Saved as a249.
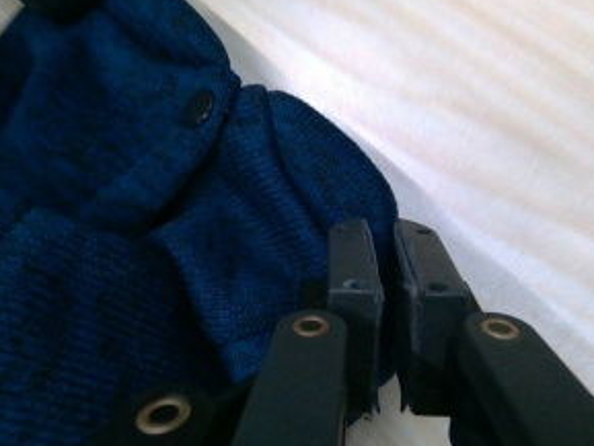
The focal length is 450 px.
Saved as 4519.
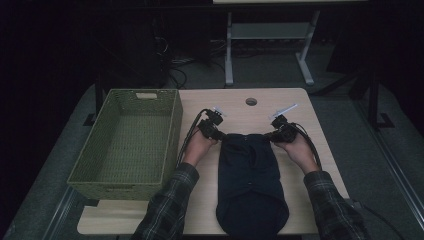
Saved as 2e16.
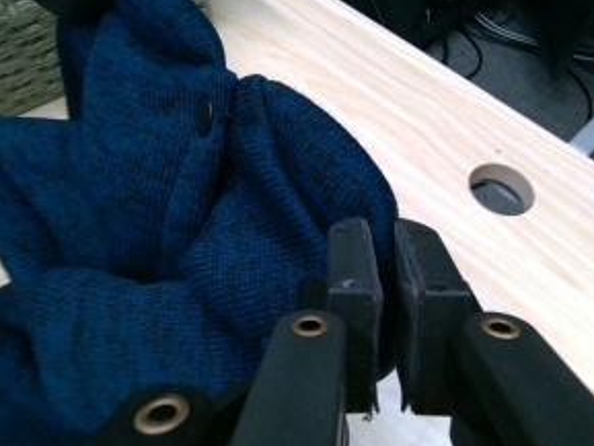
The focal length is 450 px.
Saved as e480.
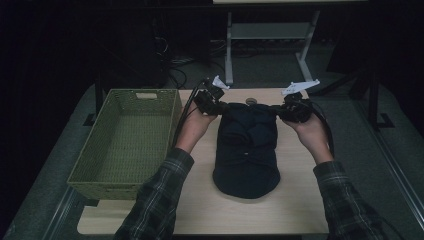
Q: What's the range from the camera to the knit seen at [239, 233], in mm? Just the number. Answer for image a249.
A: 105
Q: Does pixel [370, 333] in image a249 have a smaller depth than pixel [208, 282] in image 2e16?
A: Yes.
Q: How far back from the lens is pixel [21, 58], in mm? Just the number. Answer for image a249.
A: 159
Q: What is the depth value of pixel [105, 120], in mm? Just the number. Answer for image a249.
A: 136
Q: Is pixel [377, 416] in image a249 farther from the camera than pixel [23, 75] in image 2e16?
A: No.
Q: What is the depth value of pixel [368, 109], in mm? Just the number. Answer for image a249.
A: 151
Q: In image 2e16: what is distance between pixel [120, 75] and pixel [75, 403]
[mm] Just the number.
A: 90
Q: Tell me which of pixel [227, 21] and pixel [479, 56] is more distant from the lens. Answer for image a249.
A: pixel [227, 21]
